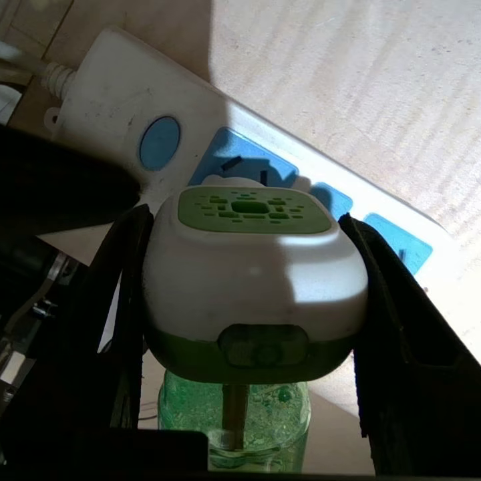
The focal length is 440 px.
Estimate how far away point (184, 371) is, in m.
0.086
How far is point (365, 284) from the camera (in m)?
0.090
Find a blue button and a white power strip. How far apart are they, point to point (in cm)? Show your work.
Blue button: pixel (158, 144), depth ≈ 17.6 cm
White power strip: pixel (146, 117), depth ≈ 17.6 cm
Offset across the image ≈ 1.2 cm
Depth offset = 17.6 - 17.6 = 0.0 cm
Straight-line distance = √(offset across the image² + depth offset²) = √(1.2² + 0.0²) = 1.2 cm
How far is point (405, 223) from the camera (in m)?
0.204
